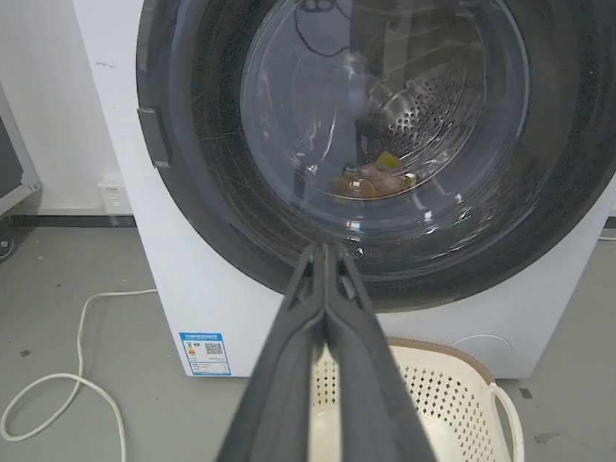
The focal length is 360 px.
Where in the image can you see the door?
(392,122)

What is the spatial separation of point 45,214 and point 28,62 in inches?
18.50

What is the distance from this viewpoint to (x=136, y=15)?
352 millimetres

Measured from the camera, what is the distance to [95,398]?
66.2cm

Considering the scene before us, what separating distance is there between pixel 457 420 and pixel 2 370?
862 millimetres

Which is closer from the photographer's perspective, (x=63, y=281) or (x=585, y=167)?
(x=585, y=167)

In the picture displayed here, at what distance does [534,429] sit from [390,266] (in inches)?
15.99

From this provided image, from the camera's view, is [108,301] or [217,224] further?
[108,301]

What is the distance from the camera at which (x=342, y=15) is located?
0.364 m

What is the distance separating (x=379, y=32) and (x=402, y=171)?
16.4cm

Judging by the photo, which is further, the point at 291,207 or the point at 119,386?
the point at 119,386

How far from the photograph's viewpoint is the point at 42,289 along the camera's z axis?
938 millimetres

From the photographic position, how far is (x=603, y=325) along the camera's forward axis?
728mm

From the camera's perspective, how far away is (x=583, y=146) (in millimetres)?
348

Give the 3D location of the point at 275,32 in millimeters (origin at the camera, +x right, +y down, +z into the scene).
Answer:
(-34, -203, 369)

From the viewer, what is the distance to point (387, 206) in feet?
1.551

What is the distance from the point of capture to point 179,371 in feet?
2.290

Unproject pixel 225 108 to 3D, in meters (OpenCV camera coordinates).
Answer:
(-0.090, -0.132, 0.397)
